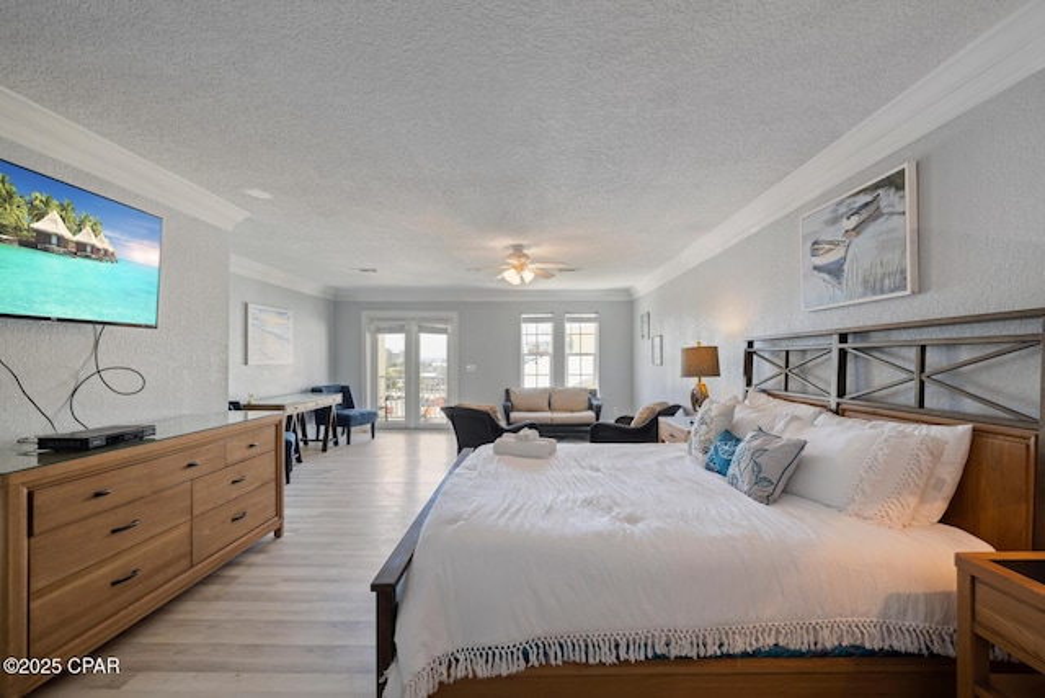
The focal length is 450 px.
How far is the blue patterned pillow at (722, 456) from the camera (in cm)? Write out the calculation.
Edges: (730, 430), (712, 472)
Physical size ~ 25.6 cm
Size in pixels = sqrt((730 - 712)**2 + (472 - 430)**2) = 46 px
Depth = focal length * physical size / size in pixels = 450 * 25.6 / 46 = 250.4 cm
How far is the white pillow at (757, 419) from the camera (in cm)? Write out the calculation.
Edges: (733, 415), (772, 428)
Physical size ~ 24.7 cm
Size in pixels = sqrt((772 - 733)**2 + (428 - 415)**2) = 41 px
Depth = focal length * physical size / size in pixels = 450 * 24.7 / 41 = 271.1 cm
